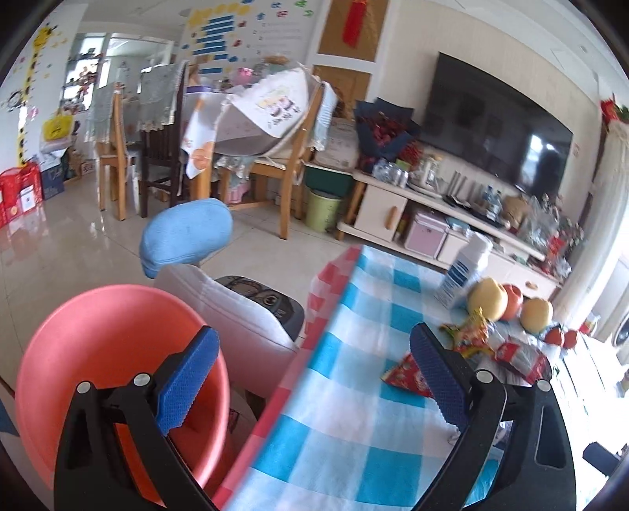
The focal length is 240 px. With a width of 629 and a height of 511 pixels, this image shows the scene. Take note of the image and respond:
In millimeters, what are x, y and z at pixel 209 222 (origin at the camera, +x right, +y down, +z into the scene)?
(-241, -85, 507)

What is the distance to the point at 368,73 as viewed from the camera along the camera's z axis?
4.110ft

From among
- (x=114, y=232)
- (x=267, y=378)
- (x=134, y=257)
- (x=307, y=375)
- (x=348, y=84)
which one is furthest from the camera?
(x=348, y=84)

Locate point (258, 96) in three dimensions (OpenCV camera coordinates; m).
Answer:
(-0.249, -0.712, 0.855)

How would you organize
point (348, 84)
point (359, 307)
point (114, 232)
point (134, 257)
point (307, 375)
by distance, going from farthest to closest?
point (348, 84) > point (114, 232) > point (134, 257) > point (359, 307) > point (307, 375)

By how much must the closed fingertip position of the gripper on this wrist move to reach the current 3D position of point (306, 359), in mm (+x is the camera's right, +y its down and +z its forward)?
(-10, 68, 105)

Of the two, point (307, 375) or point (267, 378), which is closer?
point (307, 375)

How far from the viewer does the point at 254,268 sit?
3.766 ft

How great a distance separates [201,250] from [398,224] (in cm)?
121.4

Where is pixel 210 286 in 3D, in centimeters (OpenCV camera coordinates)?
(-12.8, 3.3, 27.4)

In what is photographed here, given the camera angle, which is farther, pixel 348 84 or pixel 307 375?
pixel 348 84

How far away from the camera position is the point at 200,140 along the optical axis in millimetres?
957

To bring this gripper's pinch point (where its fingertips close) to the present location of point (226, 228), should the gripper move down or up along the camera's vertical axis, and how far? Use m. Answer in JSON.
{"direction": "up", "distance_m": 0.112}

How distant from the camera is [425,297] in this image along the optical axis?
1.290 feet

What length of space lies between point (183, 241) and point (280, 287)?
672 mm

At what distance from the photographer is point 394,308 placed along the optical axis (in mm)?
349

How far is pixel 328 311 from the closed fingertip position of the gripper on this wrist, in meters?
0.18

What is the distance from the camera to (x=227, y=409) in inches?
5.01

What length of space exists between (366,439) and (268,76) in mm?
1173

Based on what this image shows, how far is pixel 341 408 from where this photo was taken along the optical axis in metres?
0.20

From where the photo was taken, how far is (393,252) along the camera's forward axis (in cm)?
146.9

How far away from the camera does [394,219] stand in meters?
1.37

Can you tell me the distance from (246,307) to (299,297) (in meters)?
0.79

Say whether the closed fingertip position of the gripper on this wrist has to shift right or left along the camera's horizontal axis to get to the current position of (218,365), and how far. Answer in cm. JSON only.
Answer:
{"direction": "left", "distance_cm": 7.0}

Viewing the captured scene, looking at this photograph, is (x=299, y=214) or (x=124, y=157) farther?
(x=299, y=214)

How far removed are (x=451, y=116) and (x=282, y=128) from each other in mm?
1102

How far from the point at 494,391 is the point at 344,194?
1499mm
